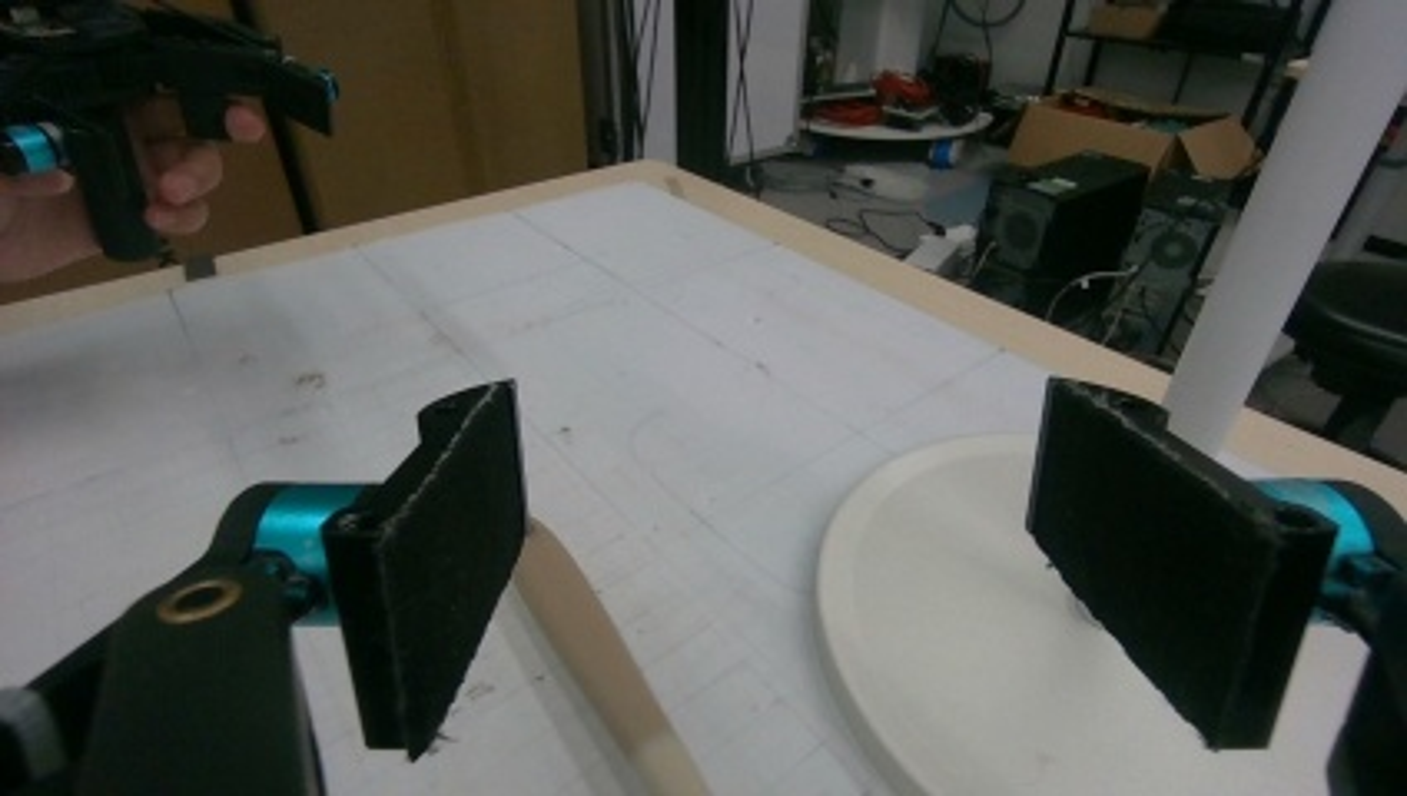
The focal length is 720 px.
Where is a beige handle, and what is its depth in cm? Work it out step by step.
Position in the image: (565, 605)
Edges: (579, 682), (629, 650)
Size in pixels = sqrt((629 - 579)^2 + (682 - 650)^2) = 59 px
Real size: about 1.9 cm
Distance = focal length * real size / size in pixels = 720 * 1.9 / 59 = 23.2 cm
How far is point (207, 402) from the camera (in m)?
0.389
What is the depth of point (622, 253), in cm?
54.9
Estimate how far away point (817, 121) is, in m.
2.897
